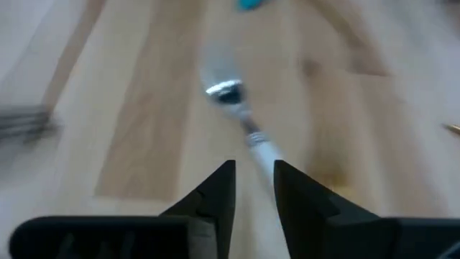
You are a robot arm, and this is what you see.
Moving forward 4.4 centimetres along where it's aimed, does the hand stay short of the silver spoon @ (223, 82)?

Yes

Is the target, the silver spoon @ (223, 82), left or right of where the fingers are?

Left, as far as I can tell.

